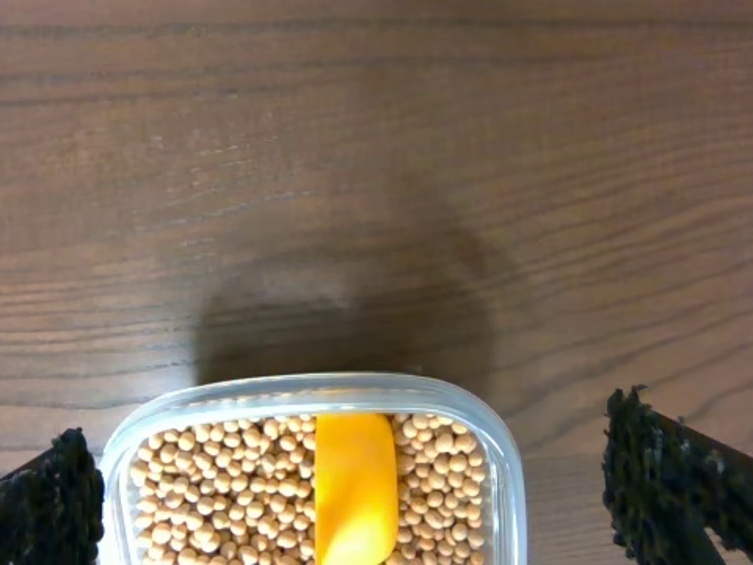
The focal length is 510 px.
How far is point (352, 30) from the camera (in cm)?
23.0
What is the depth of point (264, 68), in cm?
23.3
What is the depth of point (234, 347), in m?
0.254
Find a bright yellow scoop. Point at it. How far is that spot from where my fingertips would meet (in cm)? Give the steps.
Where the fingertips would meet: pixel (331, 467), depth ≈ 9.5 cm
Bright yellow scoop: pixel (356, 455), depth ≈ 18.8 cm
Forward = object depth - fingertip depth = 18.8 - 9.5 = 9.3 cm
Right of the fingertips ≈ 0.9 cm
Down from the fingertips ≈ 3.0 cm
Total distance = sqrt(forward^2 + right^2 + down^2) = sqrt(9.3^2 + 0.9^2 + 3.0^2) = 9.8 cm
